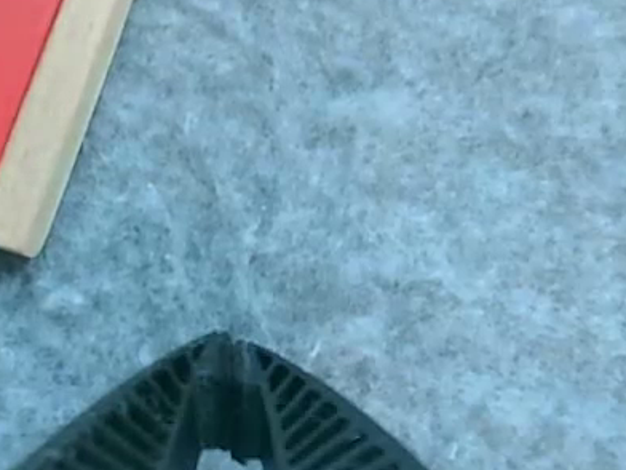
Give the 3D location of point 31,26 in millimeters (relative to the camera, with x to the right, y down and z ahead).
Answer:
(-54, -40, 134)

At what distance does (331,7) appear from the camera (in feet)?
0.479

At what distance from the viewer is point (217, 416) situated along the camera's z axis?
11.3cm

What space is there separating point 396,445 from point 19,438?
73 millimetres

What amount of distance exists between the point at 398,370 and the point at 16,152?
0.082 metres

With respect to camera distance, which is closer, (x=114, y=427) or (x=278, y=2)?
(x=114, y=427)

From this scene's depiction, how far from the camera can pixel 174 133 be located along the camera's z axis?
5.55 inches

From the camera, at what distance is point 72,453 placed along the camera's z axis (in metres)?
0.094

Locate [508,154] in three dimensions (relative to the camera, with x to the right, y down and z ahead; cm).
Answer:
(3.8, -1.6, 14.2)

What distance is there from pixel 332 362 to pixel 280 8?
0.071m

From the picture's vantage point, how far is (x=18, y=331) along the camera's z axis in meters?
0.134

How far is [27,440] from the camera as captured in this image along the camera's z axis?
0.131 m

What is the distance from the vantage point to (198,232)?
138 mm

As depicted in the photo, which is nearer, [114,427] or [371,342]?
[114,427]

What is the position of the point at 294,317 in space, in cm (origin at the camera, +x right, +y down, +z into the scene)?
(-0.3, 1.6, 13.6)

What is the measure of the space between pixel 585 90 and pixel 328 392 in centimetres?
8.2

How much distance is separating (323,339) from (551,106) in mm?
64

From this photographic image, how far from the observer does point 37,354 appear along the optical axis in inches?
5.24

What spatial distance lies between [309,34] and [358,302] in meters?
0.055

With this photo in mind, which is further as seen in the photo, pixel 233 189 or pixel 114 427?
pixel 233 189

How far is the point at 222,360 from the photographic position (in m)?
0.116
